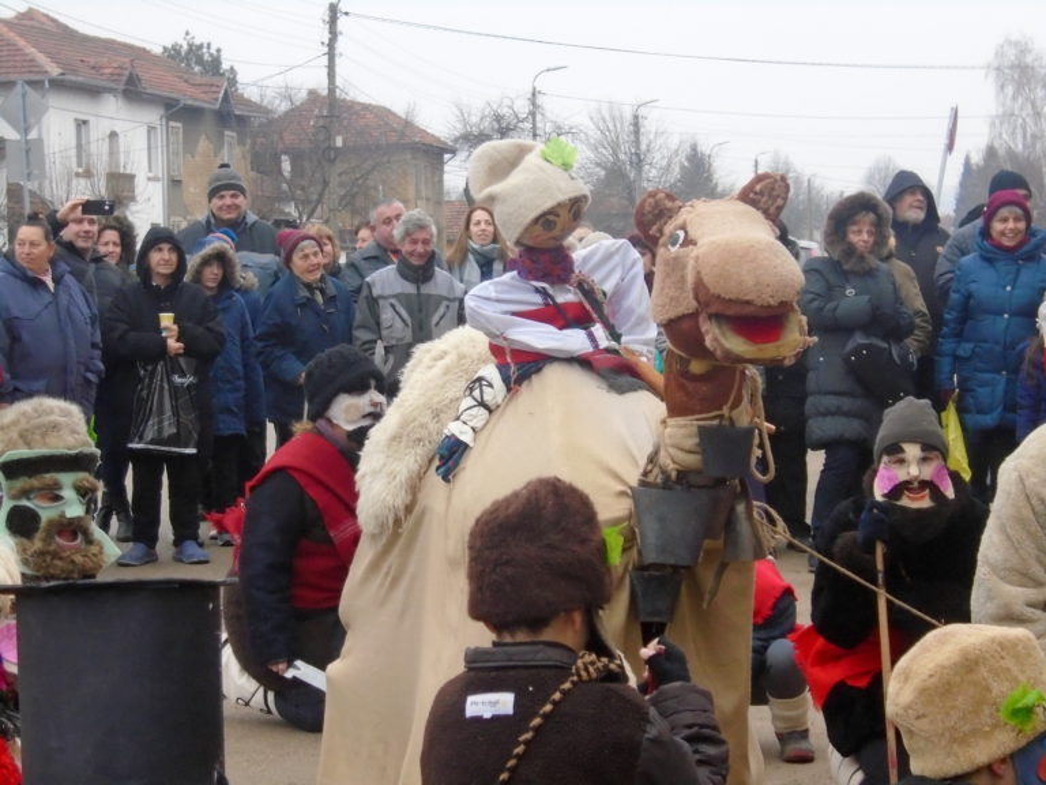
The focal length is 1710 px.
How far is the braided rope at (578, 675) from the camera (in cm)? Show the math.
Opposite edges: (617, 661), (495, 784)
Actual size ~ 31.3 cm
Size in pixels = sqrt((617 - 495)**2 + (784 - 661)**2) = 173 px
Distance from the camera = focal length * actual size / size in pixels = 1710 * 31.3 / 173 = 309.4 cm
